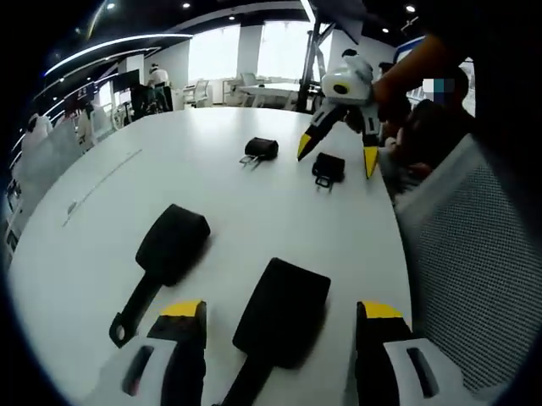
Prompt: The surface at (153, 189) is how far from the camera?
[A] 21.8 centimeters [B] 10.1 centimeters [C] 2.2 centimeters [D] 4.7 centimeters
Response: [A]

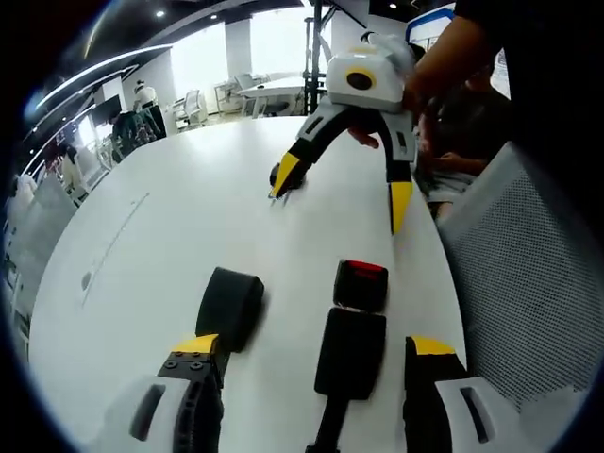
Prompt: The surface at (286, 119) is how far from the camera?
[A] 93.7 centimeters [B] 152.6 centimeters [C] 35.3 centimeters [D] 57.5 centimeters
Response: [D]

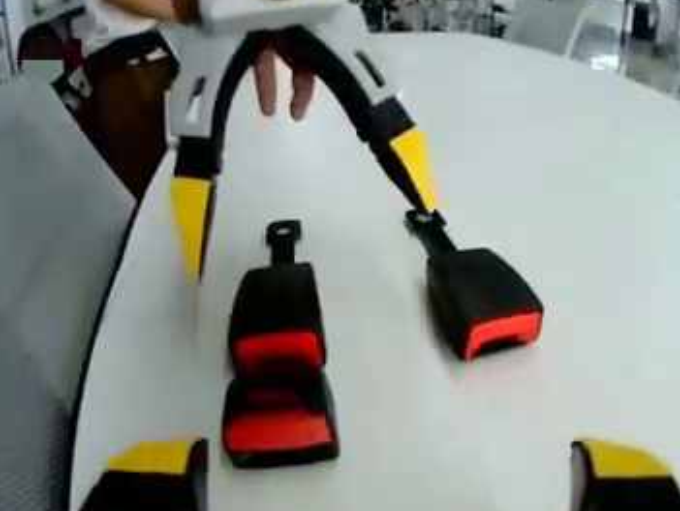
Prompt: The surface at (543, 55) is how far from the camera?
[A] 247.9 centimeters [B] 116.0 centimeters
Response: [B]

